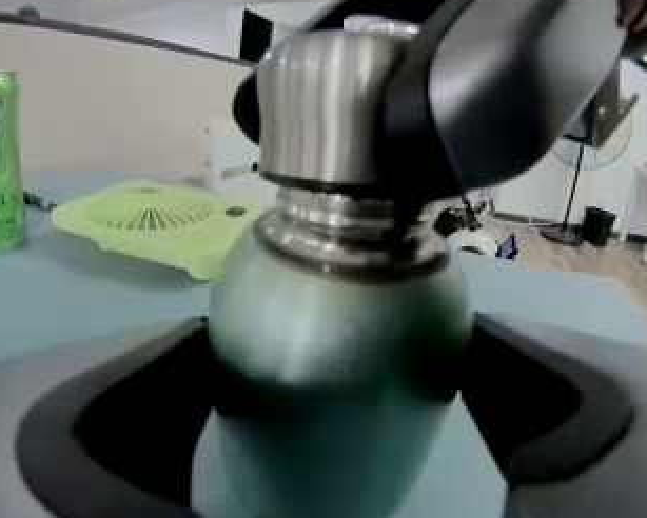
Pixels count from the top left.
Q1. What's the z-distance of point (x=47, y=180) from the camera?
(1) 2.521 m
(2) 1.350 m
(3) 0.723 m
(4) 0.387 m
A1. (4) 0.387 m

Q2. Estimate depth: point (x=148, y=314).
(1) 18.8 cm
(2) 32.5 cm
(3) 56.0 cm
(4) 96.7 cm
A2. (1) 18.8 cm

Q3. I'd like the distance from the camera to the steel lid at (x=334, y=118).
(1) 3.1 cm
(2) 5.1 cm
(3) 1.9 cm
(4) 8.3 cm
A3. (2) 5.1 cm

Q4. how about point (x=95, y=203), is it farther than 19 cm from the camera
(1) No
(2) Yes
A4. (2) Yes

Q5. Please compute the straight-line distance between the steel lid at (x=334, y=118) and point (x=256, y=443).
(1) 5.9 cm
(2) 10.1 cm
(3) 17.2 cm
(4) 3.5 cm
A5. (2) 10.1 cm

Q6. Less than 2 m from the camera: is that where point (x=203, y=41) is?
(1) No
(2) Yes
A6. (1) No

